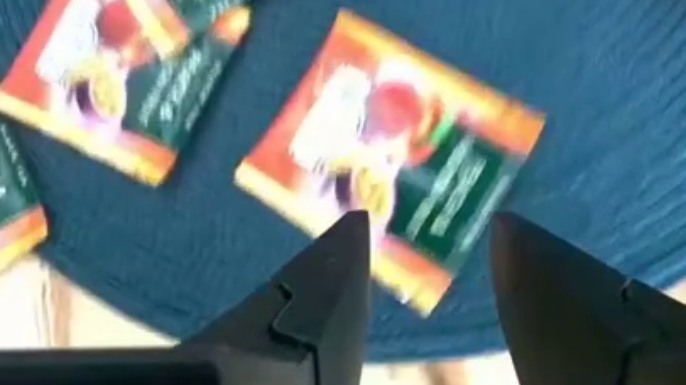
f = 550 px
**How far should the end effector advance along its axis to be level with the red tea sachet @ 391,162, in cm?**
6.1

